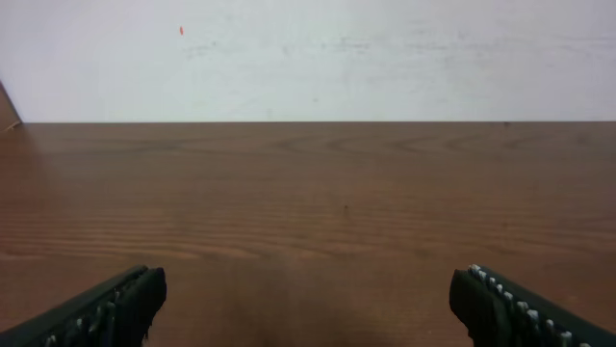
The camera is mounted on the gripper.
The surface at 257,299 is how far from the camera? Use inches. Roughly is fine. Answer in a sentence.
The surface at 257,299 sits 11 in from the camera.
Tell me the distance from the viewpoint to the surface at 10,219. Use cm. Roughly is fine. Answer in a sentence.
The surface at 10,219 is at a depth of 37 cm.
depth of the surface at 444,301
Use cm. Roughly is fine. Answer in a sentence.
The surface at 444,301 is at a depth of 28 cm.
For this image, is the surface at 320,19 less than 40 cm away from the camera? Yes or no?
no
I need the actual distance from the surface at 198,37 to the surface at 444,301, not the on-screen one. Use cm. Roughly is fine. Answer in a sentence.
A straight line from the surface at 198,37 to the surface at 444,301 would be 54 cm long.
